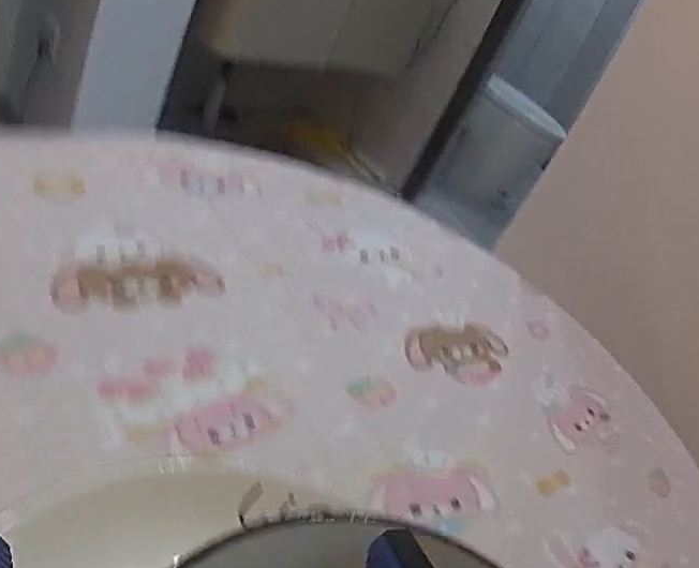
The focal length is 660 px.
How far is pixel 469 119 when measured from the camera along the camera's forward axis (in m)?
2.491

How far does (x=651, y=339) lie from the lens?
636 millimetres

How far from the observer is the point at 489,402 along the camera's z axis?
413mm

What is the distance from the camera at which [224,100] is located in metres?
2.238

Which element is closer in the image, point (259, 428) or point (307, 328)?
point (259, 428)

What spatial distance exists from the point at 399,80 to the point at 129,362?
6.897 feet

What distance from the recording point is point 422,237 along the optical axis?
1.784ft

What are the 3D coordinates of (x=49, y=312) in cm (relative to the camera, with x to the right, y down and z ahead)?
(-14.7, 1.2, 30.2)

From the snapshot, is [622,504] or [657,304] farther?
[657,304]

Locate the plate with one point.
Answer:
[85,556]

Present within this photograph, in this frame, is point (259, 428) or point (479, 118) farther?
point (479, 118)

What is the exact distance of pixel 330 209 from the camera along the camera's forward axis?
20.01 inches

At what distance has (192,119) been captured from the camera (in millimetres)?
2139

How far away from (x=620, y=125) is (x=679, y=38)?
11.6cm

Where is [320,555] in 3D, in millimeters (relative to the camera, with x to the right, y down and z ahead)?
(-5, 63, 145)

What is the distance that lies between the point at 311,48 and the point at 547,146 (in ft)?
3.956

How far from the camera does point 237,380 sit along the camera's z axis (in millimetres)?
327

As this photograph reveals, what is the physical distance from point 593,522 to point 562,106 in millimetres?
3421
